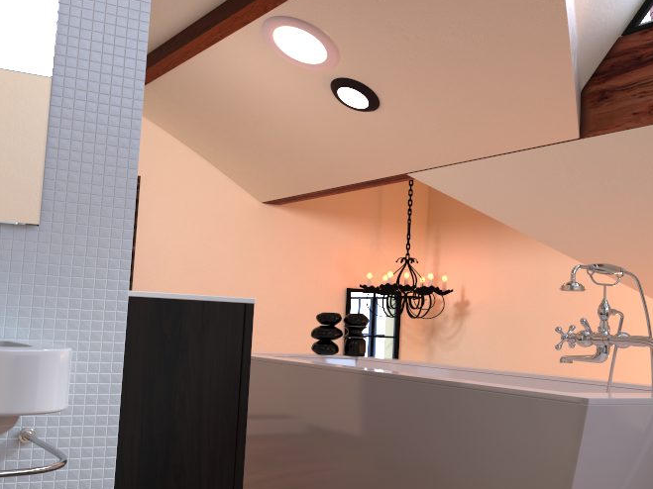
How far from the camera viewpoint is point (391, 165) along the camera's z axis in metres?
4.33

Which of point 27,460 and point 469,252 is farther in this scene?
point 469,252

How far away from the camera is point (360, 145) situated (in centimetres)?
430

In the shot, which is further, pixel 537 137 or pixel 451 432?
pixel 537 137

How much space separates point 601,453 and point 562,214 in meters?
1.69

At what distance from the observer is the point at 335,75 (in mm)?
3846

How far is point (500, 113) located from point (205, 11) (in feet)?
4.40

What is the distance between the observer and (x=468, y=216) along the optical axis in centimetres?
595

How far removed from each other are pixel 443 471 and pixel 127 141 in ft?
4.88

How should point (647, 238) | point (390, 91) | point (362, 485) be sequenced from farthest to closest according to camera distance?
point (390, 91), point (647, 238), point (362, 485)

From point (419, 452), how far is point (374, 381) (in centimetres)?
31

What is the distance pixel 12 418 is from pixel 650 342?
1.74 meters

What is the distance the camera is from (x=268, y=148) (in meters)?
4.85

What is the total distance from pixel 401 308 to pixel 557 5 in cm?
312

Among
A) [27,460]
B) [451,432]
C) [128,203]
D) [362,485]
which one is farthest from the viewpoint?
[362,485]

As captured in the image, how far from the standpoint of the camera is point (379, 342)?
6019 mm

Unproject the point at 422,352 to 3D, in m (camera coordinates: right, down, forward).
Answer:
(0.67, 0.76, 6.21)

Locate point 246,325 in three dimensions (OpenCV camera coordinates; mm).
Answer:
(-175, 176, 1908)

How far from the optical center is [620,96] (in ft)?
10.8

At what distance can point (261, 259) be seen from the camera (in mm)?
5574

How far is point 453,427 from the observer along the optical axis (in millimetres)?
2521

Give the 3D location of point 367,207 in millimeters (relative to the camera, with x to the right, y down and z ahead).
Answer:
(276, -254, 6039)

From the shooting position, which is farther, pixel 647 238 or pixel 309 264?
pixel 309 264
